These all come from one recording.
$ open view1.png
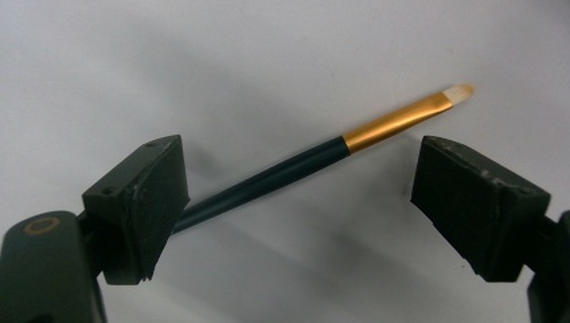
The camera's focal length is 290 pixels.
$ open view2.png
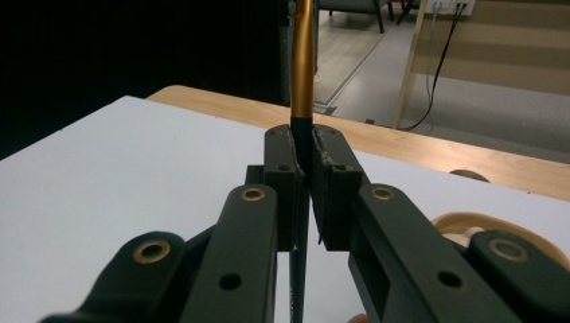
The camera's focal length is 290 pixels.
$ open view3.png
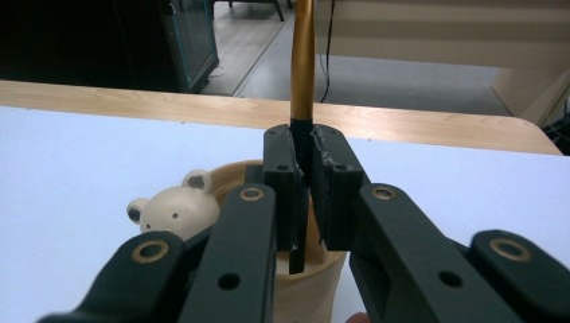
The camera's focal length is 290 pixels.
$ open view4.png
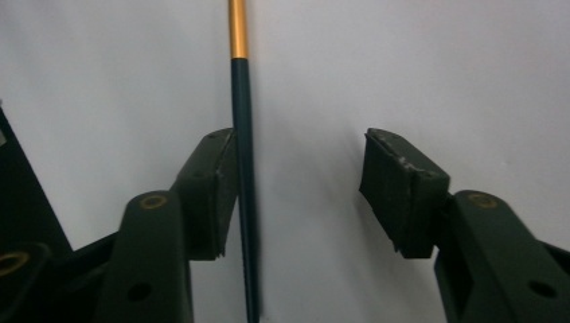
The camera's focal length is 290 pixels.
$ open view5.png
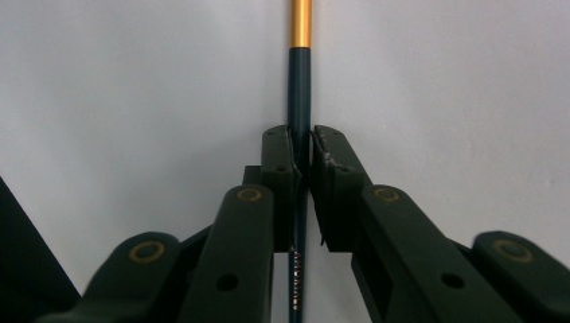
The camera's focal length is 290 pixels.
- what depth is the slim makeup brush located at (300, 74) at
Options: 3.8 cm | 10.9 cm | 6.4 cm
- 10.9 cm
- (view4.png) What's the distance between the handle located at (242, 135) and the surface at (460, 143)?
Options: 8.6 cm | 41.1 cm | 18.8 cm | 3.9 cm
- 8.6 cm
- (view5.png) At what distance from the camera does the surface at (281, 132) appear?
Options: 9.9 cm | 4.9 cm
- 9.9 cm
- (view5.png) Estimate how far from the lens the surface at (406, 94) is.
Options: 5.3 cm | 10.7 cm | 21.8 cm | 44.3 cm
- 10.7 cm
